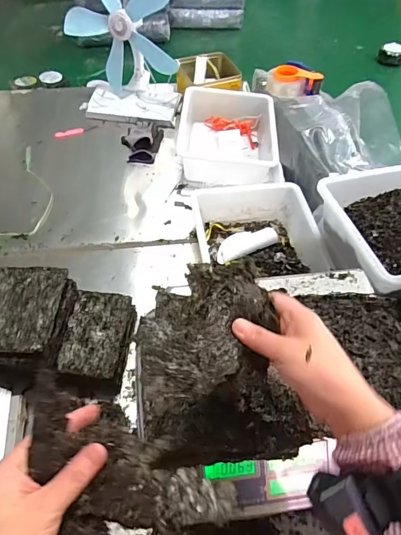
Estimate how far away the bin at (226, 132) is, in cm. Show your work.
Edges: (176, 140), (278, 140)
Physical size: about 31.4 cm
Size in the image = 278 - 176 = 102 px
Focal length: about 390 px
Distance from the camera = focal length * physical size / size in the image = 390 * 31.4 / 102 = 120.1 cm
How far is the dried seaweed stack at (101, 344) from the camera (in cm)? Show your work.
Edges: (107, 292), (83, 396)
Physical size: about 21.6 cm
Size in the image = sqrt((107 - 83)^2 + (396 - 292)^2) = 107 px
Distance from the camera = focal length * physical size / size in the image = 390 * 21.6 / 107 = 78.7 cm
